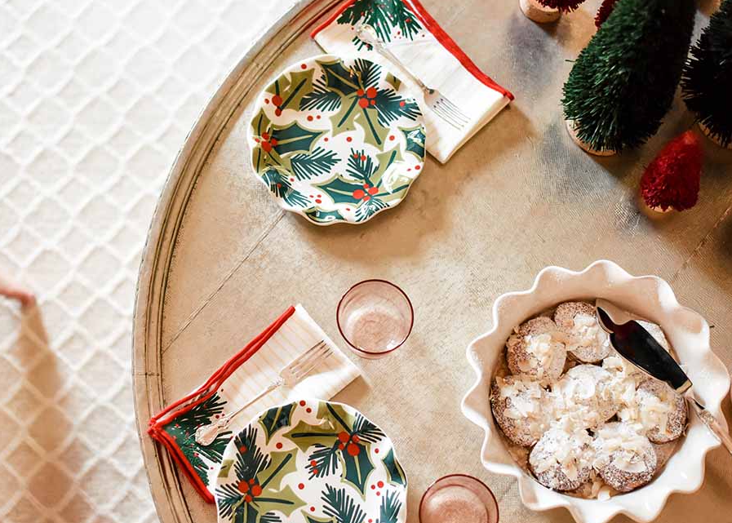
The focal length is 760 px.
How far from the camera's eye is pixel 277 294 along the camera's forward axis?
42.0 inches

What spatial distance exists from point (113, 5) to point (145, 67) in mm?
189

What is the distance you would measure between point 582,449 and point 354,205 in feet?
1.47

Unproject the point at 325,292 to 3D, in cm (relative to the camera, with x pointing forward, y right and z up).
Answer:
(107, -6, -4)

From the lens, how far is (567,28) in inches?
45.6

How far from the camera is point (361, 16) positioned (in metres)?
1.15

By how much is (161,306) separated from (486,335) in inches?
17.5

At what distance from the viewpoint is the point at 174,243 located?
1.07m

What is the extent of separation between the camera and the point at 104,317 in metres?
1.74

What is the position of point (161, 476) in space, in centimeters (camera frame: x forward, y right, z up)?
(101, -27, -29)

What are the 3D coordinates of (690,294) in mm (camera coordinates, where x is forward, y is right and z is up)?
(1095, 457, -46)

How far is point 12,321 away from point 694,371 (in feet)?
4.69

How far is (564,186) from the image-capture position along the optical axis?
3.66ft

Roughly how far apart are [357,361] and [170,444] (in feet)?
0.90

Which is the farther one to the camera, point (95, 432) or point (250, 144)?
point (95, 432)

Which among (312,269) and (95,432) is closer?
(312,269)

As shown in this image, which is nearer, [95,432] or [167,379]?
[167,379]

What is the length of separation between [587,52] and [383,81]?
0.98 feet

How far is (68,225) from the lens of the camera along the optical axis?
1.78 meters

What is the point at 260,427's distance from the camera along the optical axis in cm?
101

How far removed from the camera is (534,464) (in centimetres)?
96
